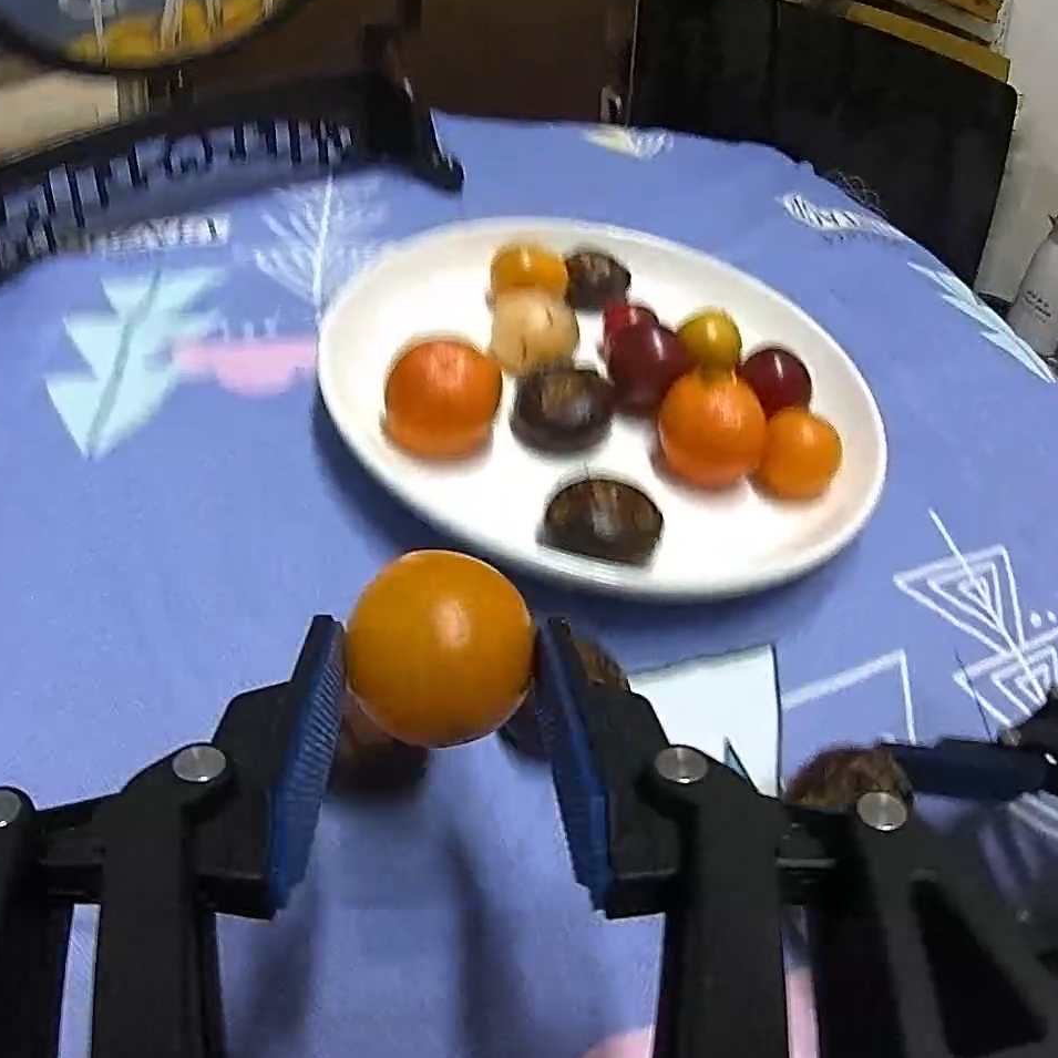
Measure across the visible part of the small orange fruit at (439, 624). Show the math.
True size ≈ 3.6 cm
Opposite edges: (439, 551), (439, 747)
Apparent size = 747 - 551 = 196 px
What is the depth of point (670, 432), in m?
0.26
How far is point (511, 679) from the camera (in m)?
0.12
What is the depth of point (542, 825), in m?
0.17
